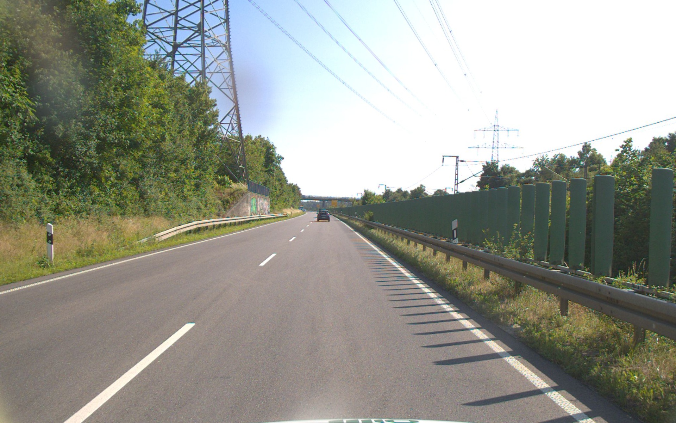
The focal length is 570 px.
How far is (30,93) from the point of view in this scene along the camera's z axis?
20.5 metres

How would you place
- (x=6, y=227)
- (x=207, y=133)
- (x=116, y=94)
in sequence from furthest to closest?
(x=207, y=133)
(x=116, y=94)
(x=6, y=227)

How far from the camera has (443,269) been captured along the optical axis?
14743mm

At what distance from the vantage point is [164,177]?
35.6 meters

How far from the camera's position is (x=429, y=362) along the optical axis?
19.3 feet

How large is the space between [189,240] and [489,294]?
1745 centimetres

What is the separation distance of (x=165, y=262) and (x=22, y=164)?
743 centimetres

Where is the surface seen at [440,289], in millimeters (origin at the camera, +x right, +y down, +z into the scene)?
(1970, 1559, 11493)

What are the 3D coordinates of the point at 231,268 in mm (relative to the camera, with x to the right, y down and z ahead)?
(-2937, 1490, 14850)

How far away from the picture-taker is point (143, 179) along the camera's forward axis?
102 ft

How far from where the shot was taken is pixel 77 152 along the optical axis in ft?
70.7

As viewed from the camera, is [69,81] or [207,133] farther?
[207,133]

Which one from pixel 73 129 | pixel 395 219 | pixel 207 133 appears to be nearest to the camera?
pixel 73 129

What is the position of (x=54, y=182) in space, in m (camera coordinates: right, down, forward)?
(-10.94, -0.94, 21.51)

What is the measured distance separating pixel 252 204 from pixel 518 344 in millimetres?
47801

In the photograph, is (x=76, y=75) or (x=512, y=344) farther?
(x=76, y=75)

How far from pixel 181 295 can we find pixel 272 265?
18.3 ft

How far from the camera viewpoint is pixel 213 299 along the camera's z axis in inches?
381

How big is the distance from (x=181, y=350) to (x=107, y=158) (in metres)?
21.4

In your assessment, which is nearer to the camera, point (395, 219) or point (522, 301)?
point (522, 301)

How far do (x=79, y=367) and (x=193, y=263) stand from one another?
33.7 ft

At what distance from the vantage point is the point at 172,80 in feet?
128

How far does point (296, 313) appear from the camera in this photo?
838 cm
